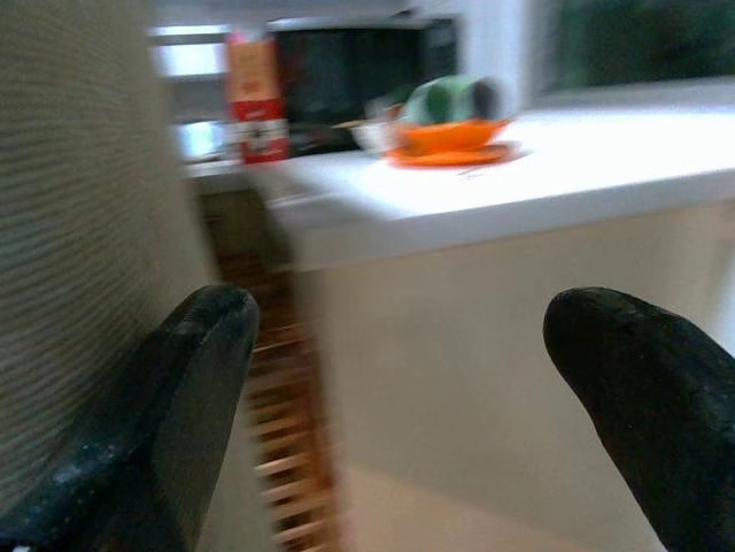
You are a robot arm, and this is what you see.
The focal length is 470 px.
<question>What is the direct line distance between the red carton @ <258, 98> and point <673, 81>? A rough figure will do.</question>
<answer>Around 79 cm.</answer>
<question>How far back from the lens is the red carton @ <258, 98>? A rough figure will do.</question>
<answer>The red carton @ <258, 98> sits about 99 cm away.</answer>
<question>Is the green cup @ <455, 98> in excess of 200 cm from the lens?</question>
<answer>no</answer>
